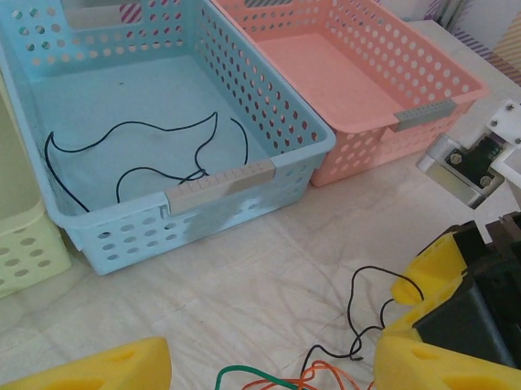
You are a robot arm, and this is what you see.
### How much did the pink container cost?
The photo doesn't show its price, so I can't tell.

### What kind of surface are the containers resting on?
They are resting on a pale, light-coloured surface with faint streaks or wrinkles.

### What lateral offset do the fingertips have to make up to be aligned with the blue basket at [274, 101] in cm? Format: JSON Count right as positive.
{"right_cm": 0.5}

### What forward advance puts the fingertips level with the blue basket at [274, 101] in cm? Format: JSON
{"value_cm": 28.3}

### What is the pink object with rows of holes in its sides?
A plastic basket

